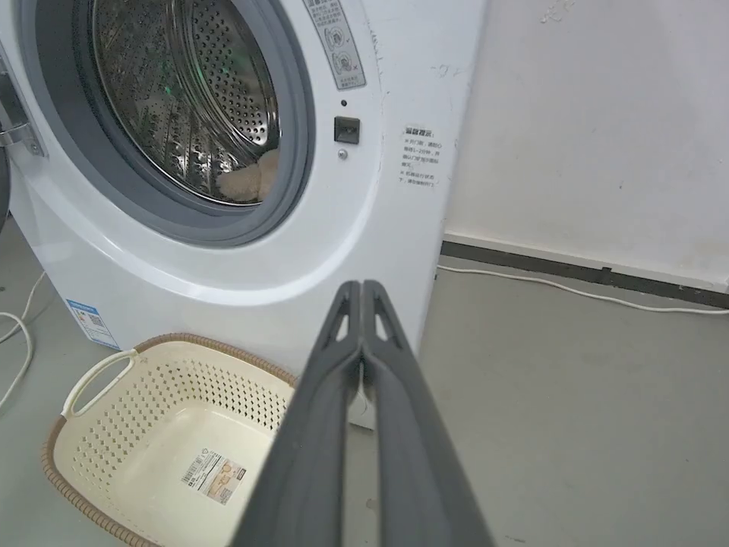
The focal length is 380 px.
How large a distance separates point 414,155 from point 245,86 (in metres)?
0.516

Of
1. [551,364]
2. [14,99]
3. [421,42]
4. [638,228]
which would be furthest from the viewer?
[638,228]

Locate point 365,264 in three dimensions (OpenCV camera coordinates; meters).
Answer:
(0.000, -0.010, 0.376)

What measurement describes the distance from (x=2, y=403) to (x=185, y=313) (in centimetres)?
41.7

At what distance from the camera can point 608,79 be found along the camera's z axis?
2.165 ft

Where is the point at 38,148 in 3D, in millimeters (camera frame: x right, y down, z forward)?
(-407, -156, 434)

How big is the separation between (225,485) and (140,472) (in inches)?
5.20

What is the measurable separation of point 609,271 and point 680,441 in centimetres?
38.3

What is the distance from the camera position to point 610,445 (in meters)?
0.607

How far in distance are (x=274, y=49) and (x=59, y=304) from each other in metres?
0.827

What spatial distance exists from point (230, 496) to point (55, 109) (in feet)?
1.777

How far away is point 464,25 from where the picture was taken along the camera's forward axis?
23.8 cm

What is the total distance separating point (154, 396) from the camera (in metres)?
0.569

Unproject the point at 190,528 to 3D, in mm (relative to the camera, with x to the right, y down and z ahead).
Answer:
(-233, 342, 482)

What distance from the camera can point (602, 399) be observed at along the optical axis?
67.0 centimetres

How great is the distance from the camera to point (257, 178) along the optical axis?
62.9 centimetres

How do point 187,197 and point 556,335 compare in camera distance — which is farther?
point 556,335

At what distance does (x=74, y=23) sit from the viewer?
0.383 metres

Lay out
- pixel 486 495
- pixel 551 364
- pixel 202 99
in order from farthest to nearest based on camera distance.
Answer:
pixel 551 364 → pixel 202 99 → pixel 486 495

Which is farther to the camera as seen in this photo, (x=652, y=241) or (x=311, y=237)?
(x=652, y=241)

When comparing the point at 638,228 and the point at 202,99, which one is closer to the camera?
the point at 202,99

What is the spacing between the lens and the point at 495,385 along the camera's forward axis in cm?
68.8

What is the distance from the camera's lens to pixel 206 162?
617 mm
